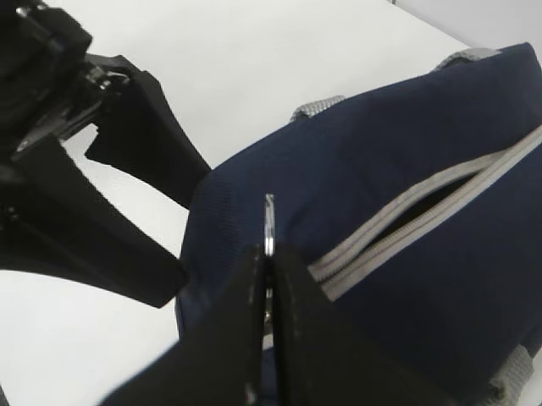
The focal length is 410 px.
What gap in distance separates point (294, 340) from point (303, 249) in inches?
2.88

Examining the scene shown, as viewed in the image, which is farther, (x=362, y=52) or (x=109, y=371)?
(x=362, y=52)

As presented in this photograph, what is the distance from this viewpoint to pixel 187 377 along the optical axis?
2.45 inches

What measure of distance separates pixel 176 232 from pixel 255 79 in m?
0.217

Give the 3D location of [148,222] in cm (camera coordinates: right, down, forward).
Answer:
(-12.9, 3.7, 43.3)

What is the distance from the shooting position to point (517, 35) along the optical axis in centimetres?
45.6

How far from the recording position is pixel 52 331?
38.5 cm

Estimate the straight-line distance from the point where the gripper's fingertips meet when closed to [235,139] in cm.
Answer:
36.6

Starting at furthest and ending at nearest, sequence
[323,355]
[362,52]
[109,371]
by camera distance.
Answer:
[362,52] → [109,371] → [323,355]

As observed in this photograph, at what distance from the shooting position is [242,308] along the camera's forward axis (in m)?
0.084

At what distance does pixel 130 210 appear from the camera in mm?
443

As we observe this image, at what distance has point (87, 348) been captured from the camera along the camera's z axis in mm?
374

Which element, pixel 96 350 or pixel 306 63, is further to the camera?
pixel 306 63

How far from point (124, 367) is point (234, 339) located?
1.115ft

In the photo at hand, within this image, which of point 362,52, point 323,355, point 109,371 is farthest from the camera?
point 362,52

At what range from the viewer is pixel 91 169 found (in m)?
0.474

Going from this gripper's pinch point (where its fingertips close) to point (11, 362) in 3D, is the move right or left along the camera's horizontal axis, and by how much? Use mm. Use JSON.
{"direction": "left", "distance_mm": 233}

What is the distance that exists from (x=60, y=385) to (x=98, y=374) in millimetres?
34

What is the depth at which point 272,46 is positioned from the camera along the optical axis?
546 mm

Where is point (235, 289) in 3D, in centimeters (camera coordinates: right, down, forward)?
(-0.8, 2.3, 9.2)

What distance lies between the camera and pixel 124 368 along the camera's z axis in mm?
362

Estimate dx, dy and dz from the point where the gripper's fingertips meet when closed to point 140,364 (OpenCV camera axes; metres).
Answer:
(-0.114, 0.128, 0.242)

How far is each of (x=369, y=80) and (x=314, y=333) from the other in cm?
46.2

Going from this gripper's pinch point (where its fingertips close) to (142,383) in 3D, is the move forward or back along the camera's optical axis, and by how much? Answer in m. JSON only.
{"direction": "back", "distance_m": 0.060}

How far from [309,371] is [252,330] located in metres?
0.017

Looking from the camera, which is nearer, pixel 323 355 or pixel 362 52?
pixel 323 355

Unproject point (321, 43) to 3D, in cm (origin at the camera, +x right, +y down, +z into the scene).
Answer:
(6.2, -18.6, 53.8)
